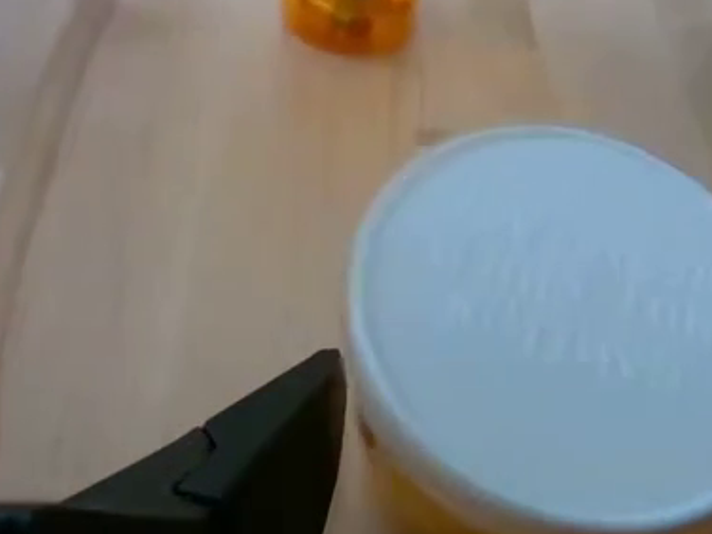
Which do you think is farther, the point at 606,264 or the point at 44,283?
the point at 44,283

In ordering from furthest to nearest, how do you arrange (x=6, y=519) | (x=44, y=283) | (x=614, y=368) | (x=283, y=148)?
(x=283, y=148) > (x=44, y=283) > (x=614, y=368) > (x=6, y=519)

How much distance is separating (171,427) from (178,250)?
0.041 meters

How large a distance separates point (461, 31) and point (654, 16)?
71mm

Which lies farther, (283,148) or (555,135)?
(283,148)

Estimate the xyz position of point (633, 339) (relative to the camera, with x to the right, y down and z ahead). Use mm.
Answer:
(29, 7, 60)

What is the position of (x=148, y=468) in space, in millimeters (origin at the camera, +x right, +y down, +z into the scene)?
(-22, 22, 68)

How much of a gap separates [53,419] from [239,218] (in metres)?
0.056

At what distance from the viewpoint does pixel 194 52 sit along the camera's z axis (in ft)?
0.583

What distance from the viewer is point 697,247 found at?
65 mm

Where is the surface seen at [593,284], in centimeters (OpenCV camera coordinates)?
(2.6, 0.2, 6.3)

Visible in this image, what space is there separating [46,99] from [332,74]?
0.238ft

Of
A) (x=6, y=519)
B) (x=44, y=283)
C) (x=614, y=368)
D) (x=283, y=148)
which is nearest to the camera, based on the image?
(x=6, y=519)

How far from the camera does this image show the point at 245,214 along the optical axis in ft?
0.489

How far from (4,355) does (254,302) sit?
1.90 inches

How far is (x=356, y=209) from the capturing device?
15.1 cm

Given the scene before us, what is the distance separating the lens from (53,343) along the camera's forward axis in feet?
0.428

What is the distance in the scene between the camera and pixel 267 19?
0.612ft

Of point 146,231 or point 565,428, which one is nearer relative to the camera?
point 565,428

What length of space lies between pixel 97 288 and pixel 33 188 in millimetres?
33

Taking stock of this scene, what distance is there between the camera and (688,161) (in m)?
0.165

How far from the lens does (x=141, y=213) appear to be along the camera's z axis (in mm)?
148

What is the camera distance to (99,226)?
14.6cm
